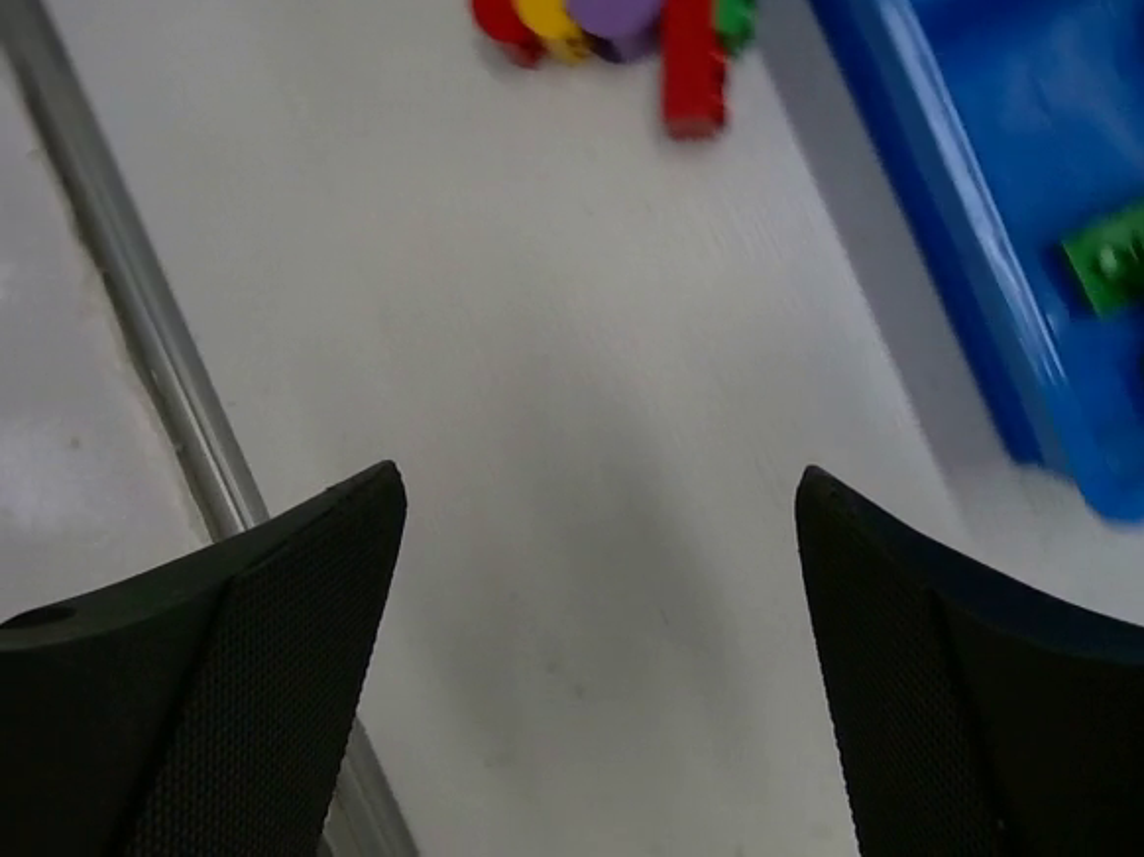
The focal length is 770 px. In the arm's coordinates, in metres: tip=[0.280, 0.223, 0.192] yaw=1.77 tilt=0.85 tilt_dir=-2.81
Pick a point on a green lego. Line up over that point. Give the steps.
Green lego: at (1111, 256)
Where the gripper would land: (681, 417)
Offset right in the picture: about 0.160 m
Offset up in the picture: about 0.064 m
Picture right, in the arm's axes = (cos(yaw), sin(yaw)) = (cos(1.77), sin(1.77)) = (-0.198, 0.980)
Picture up, in the arm's axes = (-sin(yaw), cos(yaw)) = (-0.980, -0.198)
Move = offset right * picture right + offset up * picture up = 0.160 * (-0.198, 0.980) + 0.064 * (-0.980, -0.198) = (-0.094, 0.144) m
Target = tip + move = (0.280, 0.223) + (-0.094, 0.144) = (0.186, 0.367) m
Length of the move = sqrt((-0.094)^2 + 0.144^2) = 0.172 m
Already lined up (within 0.02 m)? 0.172 >= 0.02, so no
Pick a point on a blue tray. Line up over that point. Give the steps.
Blue tray: at (1029, 109)
Where the gripper would land: (681, 417)
Offset right in the picture: about 0.133 m
Offset up in the picture: about 0.121 m
Picture right, in the arm's axes = (cos(yaw), sin(yaw)) = (cos(1.77), sin(1.77)) = (-0.198, 0.980)
Picture up, in the arm's axes = (-sin(yaw), cos(yaw)) = (-0.980, -0.198)
Move = offset right * picture right + offset up * picture up = 0.133 * (-0.198, 0.980) + 0.121 * (-0.980, -0.198) = (-0.145, 0.106) m
Target = tip + move = (0.280, 0.223) + (-0.145, 0.106) = (0.135, 0.329) m
Length of the move = sqrt((-0.145)^2 + 0.106^2) = 0.180 m
Already lined up (within 0.02 m)? 0.180 >= 0.02, so no
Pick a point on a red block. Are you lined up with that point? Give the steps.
Red block: at (692, 61)
Where the gripper would land: (681, 417)
Offset right in the picture: about 0.006 m
Offset up in the picture: about 0.136 m
Picture right, in the arm's axes = (cos(yaw), sin(yaw)) = (cos(1.77), sin(1.77)) = (-0.198, 0.980)
Picture up, in the arm's axes = (-sin(yaw), cos(yaw)) = (-0.980, -0.198)
Move = offset right * picture right + offset up * picture up = 0.006 * (-0.198, 0.980) + 0.136 * (-0.980, -0.198) = (-0.134, -0.021) m
Target = tip + move = (0.280, 0.223) + (-0.134, -0.021) = (0.146, 0.202) m
Length of the move = sqrt((-0.134)^2 + (-0.021)^2) = 0.136 m
Lined up (within 0.02 m)? 0.136 >= 0.02, so no
